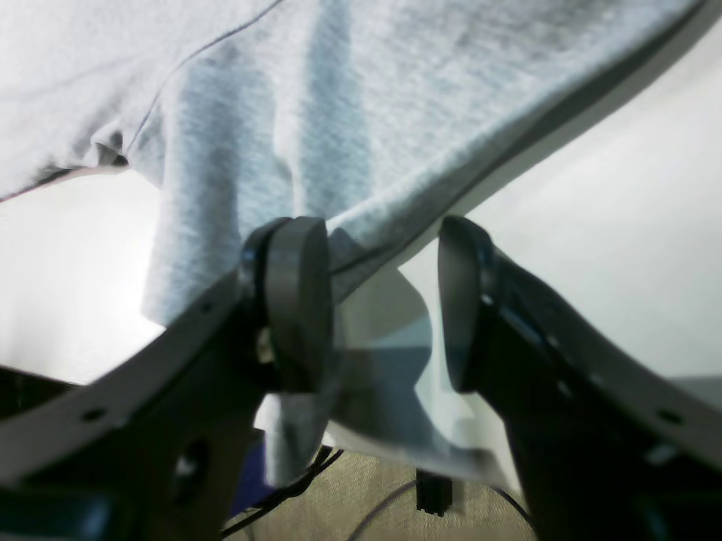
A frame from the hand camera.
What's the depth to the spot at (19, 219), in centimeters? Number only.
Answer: 28.2
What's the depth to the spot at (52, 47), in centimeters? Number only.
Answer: 23.6
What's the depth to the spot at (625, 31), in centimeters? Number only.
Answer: 9.0
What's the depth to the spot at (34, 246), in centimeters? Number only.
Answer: 27.2
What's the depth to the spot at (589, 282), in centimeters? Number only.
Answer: 9.9
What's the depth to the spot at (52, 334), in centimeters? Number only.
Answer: 26.5
